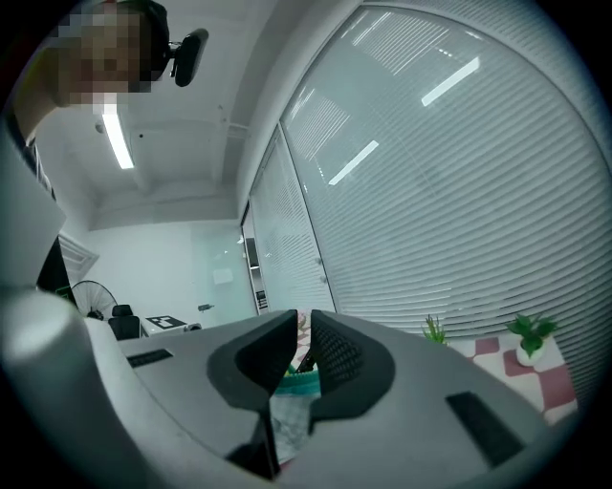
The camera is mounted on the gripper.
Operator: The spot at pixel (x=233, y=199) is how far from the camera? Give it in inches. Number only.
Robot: 110.4
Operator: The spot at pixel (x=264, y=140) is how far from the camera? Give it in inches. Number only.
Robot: 50.8
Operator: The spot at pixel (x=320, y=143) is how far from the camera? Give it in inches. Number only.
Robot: 26.3
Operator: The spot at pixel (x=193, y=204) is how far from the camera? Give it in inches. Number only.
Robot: 93.2
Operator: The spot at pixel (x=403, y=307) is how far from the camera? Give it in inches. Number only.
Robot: 16.1
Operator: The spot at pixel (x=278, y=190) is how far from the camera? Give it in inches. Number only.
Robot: 43.9
